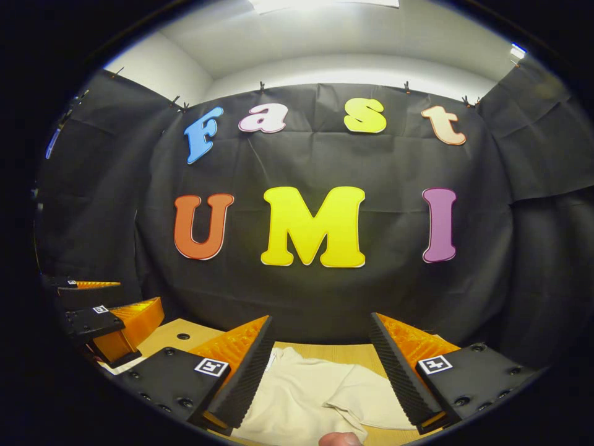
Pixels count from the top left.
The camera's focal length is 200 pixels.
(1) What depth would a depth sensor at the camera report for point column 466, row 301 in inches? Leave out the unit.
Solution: 21
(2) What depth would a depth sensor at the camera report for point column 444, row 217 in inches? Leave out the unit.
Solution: 24
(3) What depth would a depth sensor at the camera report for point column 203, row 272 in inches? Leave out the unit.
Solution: 29
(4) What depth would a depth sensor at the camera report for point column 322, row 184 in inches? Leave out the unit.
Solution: 28
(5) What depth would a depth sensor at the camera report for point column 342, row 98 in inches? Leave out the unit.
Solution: 30
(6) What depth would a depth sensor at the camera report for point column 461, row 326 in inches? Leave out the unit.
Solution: 20
